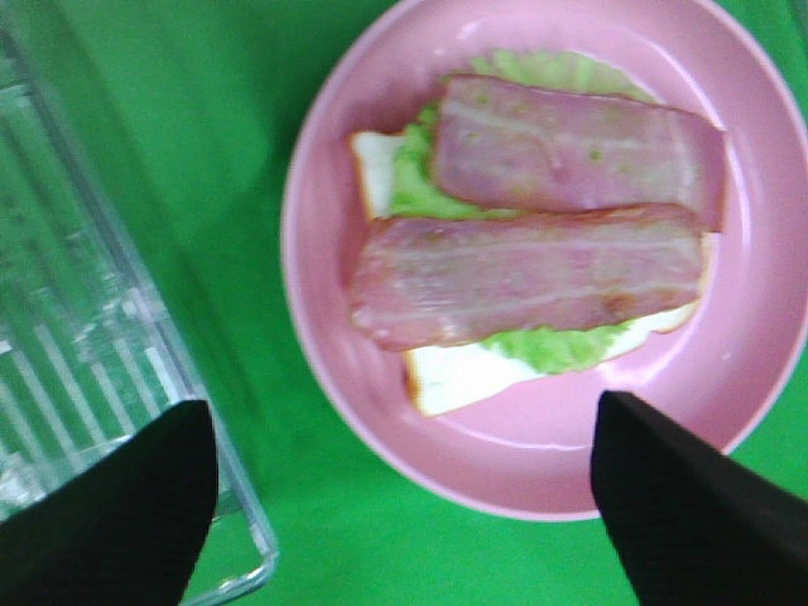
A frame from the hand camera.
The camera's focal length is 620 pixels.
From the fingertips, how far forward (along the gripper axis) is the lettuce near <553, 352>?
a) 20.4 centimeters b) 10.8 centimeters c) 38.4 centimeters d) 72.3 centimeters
b
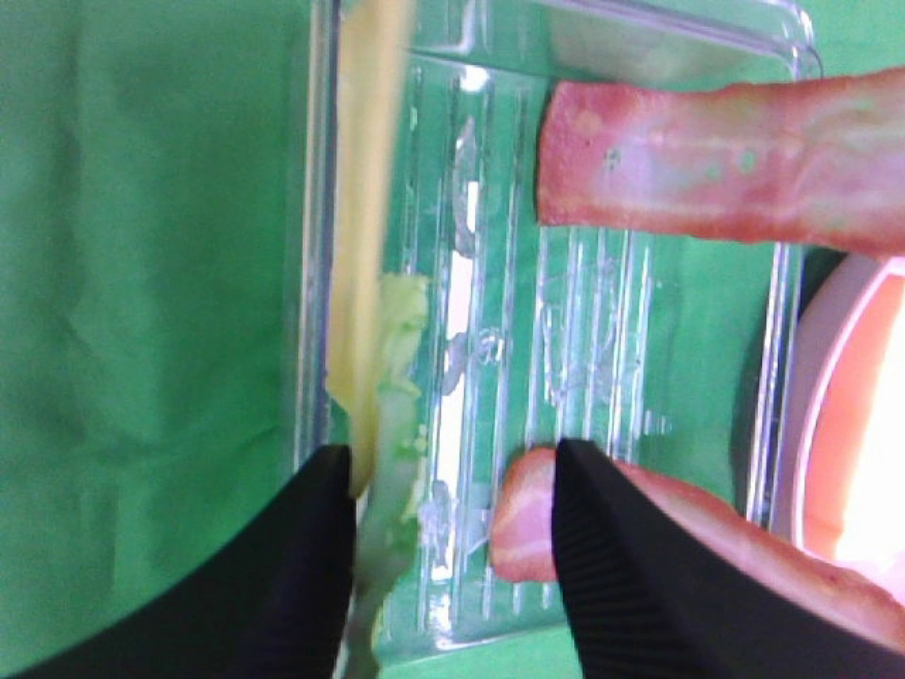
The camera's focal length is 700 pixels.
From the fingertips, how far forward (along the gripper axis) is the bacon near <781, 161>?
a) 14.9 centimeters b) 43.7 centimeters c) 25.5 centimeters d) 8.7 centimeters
d
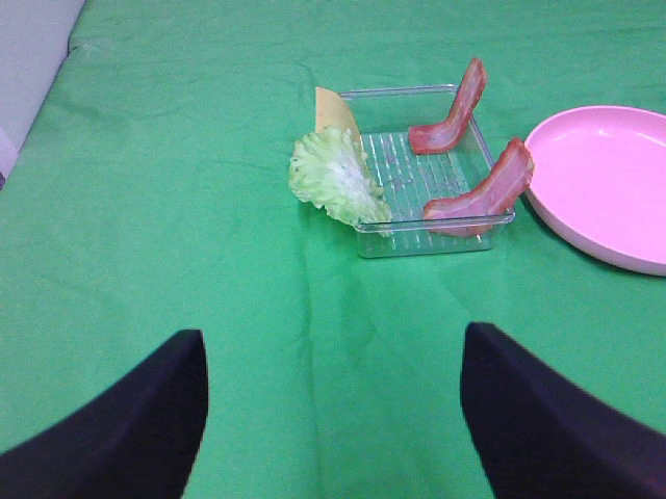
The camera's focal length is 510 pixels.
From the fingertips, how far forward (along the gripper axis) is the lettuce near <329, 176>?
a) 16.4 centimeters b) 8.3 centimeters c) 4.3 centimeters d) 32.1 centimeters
d
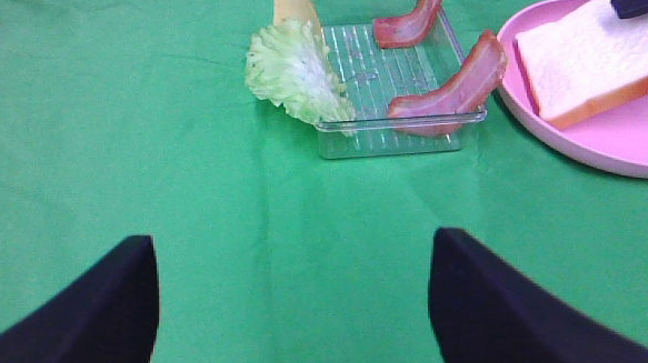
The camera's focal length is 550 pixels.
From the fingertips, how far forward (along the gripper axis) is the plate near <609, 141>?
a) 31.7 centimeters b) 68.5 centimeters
a
